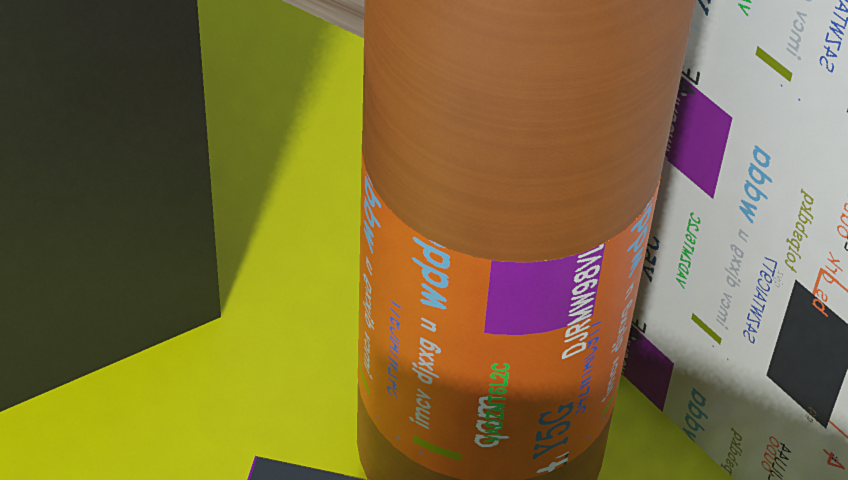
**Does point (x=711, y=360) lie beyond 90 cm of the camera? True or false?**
false

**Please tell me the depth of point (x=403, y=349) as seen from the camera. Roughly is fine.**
58 cm

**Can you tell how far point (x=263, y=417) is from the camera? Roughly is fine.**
68 cm

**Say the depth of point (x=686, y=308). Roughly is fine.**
64 cm

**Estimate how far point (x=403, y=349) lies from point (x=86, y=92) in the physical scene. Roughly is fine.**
12 cm

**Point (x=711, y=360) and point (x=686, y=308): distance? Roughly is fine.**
2 cm

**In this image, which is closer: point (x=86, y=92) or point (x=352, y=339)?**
point (x=86, y=92)

